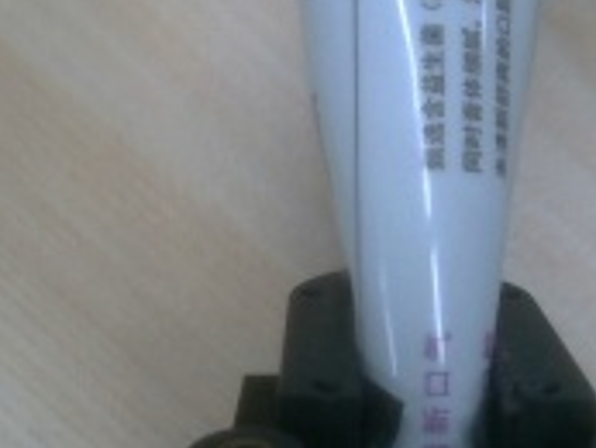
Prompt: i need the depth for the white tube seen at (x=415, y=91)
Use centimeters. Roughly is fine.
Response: ~8 cm

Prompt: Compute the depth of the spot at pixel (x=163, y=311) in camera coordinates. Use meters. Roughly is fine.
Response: ~0.13 m

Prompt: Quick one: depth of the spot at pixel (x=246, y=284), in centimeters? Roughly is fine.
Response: ~13 cm

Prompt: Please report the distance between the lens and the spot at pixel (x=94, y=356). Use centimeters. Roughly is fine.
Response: ~13 cm

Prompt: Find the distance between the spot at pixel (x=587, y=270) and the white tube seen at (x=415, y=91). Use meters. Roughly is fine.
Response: ~0.06 m

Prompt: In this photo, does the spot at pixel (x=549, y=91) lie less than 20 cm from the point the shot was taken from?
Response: yes

